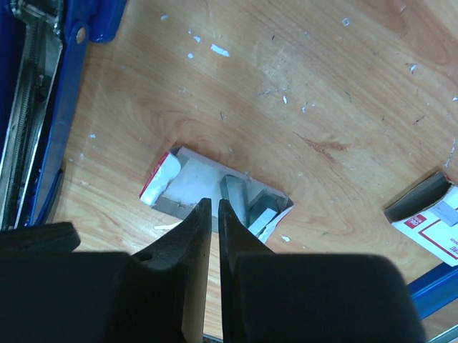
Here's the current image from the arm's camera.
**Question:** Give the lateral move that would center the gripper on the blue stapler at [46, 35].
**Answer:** Left: 2.2 in

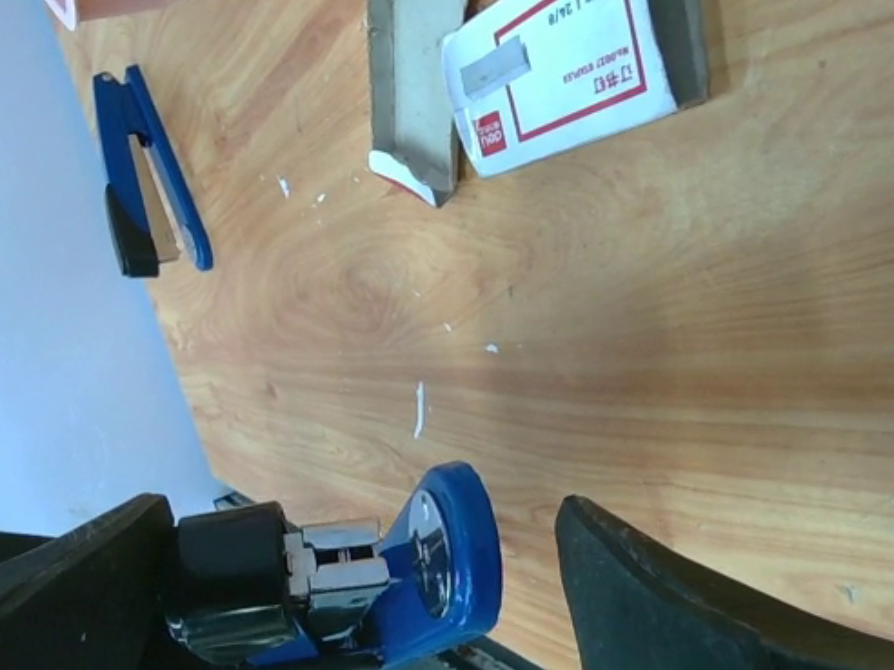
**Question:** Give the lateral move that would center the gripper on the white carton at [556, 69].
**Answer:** Right: 1.7 in

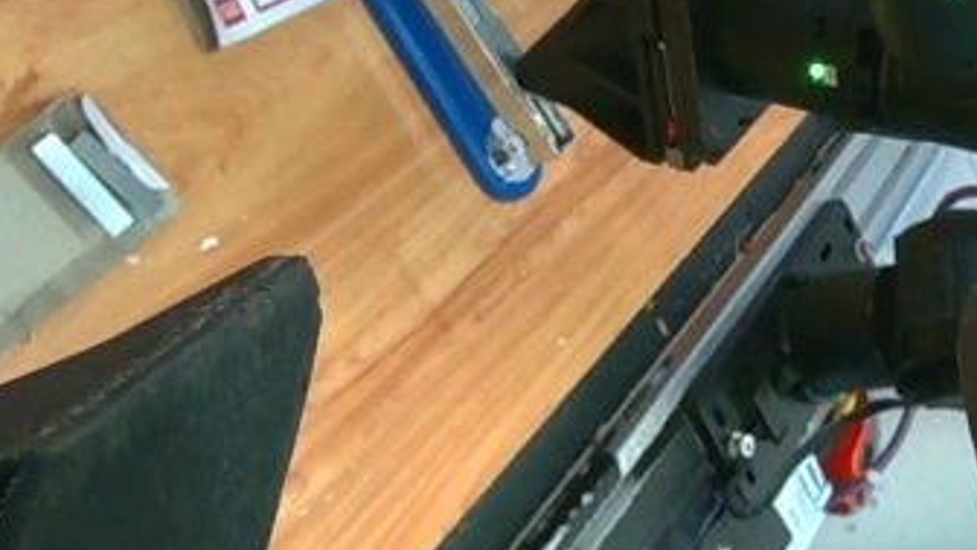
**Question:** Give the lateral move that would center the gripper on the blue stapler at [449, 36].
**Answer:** Left: 3.1 in

